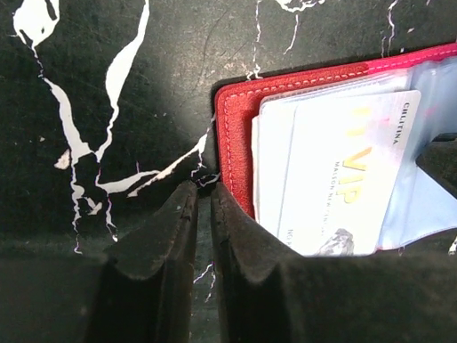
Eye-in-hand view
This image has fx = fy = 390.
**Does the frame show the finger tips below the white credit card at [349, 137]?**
Yep.

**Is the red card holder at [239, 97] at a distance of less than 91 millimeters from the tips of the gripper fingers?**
Yep.

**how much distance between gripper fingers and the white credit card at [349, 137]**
Around 0.060 meters.

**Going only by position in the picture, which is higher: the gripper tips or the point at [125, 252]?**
The gripper tips.

